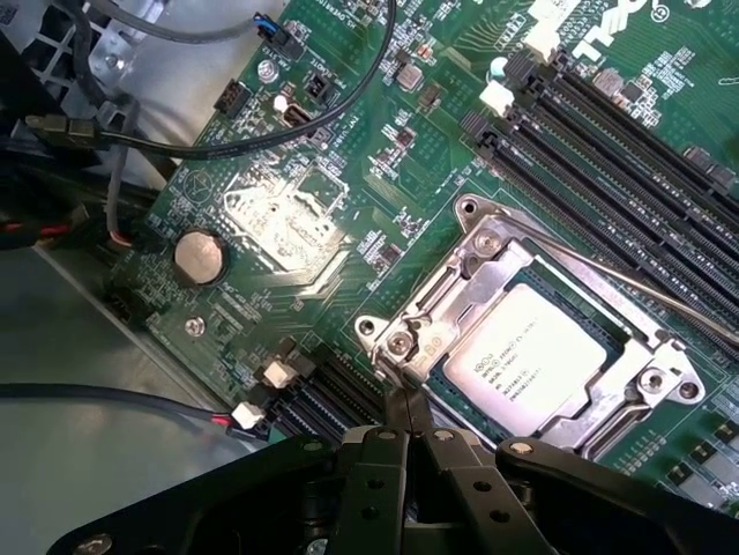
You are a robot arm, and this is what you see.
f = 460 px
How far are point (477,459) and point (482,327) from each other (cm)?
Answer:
Roughly 5.9 cm in a straight line.
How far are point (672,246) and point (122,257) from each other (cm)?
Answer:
Roughly 20.2 cm in a straight line.
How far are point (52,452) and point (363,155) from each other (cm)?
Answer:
Roughly 17.3 cm in a straight line.
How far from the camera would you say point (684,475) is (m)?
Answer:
Somewhere near 0.149 m.
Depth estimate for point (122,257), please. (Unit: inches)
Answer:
About 7.3 in from the camera.
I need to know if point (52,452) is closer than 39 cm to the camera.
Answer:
yes
